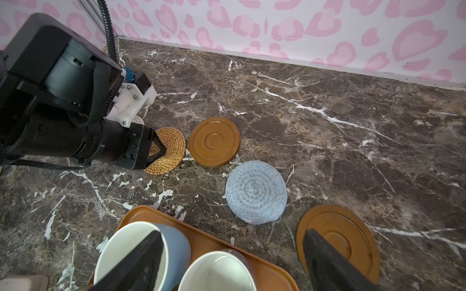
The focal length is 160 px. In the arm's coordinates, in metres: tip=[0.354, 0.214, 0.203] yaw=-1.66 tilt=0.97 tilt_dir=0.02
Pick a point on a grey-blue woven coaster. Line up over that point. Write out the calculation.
Grey-blue woven coaster: at (256, 195)
Where the gripper would land: (248, 239)
Gap right in the image ~ 0.018 m
Gap up in the image ~ 0.063 m
Image right, in the arm's axes = (cos(yaw), sin(yaw)) = (cos(-1.66), sin(-1.66)) = (-0.089, -0.996)
Image up, in the arm's axes = (-sin(yaw), cos(yaw)) = (0.996, -0.089)
Move = gap right * image right + gap up * image up = 0.018 * (-0.089, -0.996) + 0.063 * (0.996, -0.089) = (0.061, -0.024) m
Target = tip + move = (0.354, 0.214) + (0.061, -0.024) = (0.415, 0.190) m
Length of the move = sqrt(0.061**2 + (-0.024)**2) = 0.066 m
Lined up already (within 0.02 m)? 0.066 >= 0.02, so no
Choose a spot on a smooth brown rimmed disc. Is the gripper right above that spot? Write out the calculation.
Smooth brown rimmed disc: at (214, 138)
Where the gripper would land: (248, 239)
Gap right in the image ~ -0.060 m
Gap up in the image ~ 0.175 m
Image right, in the arm's axes = (cos(yaw), sin(yaw)) = (cos(-1.66), sin(-1.66)) = (-0.089, -0.996)
Image up, in the arm's axes = (-sin(yaw), cos(yaw)) = (0.996, -0.089)
Move = gap right * image right + gap up * image up = -0.060 * (-0.089, -0.996) + 0.175 * (0.996, -0.089) = (0.180, 0.044) m
Target = tip + move = (0.354, 0.214) + (0.180, 0.044) = (0.534, 0.258) m
Length of the move = sqrt(0.180**2 + 0.044**2) = 0.185 m
Lined up (within 0.02 m)? 0.185 >= 0.02, so no
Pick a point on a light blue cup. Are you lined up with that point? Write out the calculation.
Light blue cup: at (175, 259)
Where the gripper would land: (248, 239)
Gap right in the image ~ -0.078 m
Gap up in the image ~ -0.018 m
Image right, in the arm's axes = (cos(yaw), sin(yaw)) = (cos(-1.66), sin(-1.66)) = (-0.089, -0.996)
Image up, in the arm's axes = (-sin(yaw), cos(yaw)) = (0.996, -0.089)
Move = gap right * image right + gap up * image up = -0.078 * (-0.089, -0.996) + (-0.018) * (0.996, -0.089) = (-0.011, 0.079) m
Target = tip + move = (0.354, 0.214) + (-0.011, 0.079) = (0.343, 0.293) m
Length of the move = sqrt((-0.011)**2 + 0.079**2) = 0.080 m
Lined up (within 0.02 m)? 0.080 >= 0.02, so no
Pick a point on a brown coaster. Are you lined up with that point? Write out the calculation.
Brown coaster: at (170, 135)
Where the gripper would land: (248, 239)
Gap right in the image ~ -0.162 m
Gap up in the image ~ 0.193 m
Image right, in the arm's axes = (cos(yaw), sin(yaw)) = (cos(-1.66), sin(-1.66)) = (-0.089, -0.996)
Image up, in the arm's axes = (-sin(yaw), cos(yaw)) = (0.996, -0.089)
Move = gap right * image right + gap up * image up = -0.162 * (-0.089, -0.996) + 0.193 * (0.996, -0.089) = (0.207, 0.144) m
Target = tip + move = (0.354, 0.214) + (0.207, 0.144) = (0.561, 0.358) m
Length of the move = sqrt(0.207**2 + 0.144**2) = 0.252 m
Lined up (within 0.02 m)? 0.252 >= 0.02, so no
